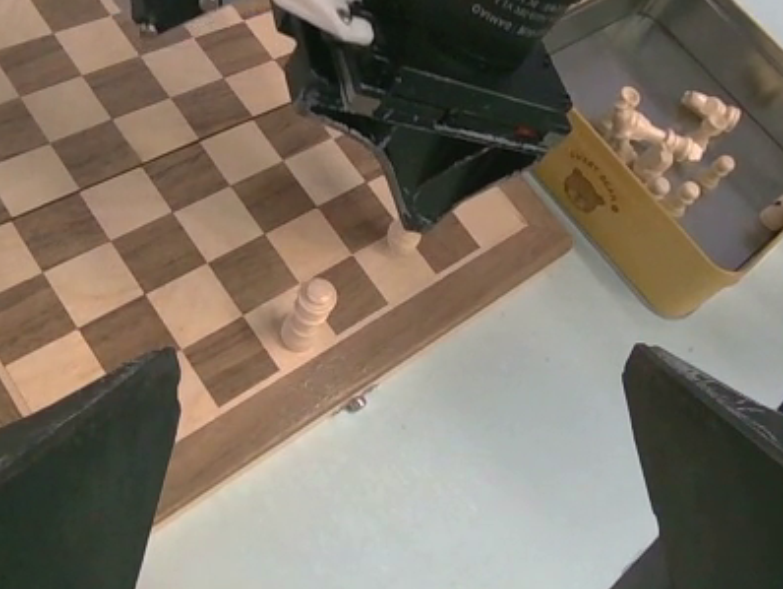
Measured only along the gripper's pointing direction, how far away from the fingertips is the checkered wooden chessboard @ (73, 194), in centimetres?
The checkered wooden chessboard @ (73, 194): 15.9 centimetres.

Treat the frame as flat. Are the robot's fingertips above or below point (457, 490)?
The robot's fingertips appear above point (457, 490) in the frame.

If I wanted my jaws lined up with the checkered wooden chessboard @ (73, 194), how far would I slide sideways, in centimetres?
Should be 14.9 centimetres to the left.

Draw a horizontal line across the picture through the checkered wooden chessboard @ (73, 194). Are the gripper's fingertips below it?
Yes.

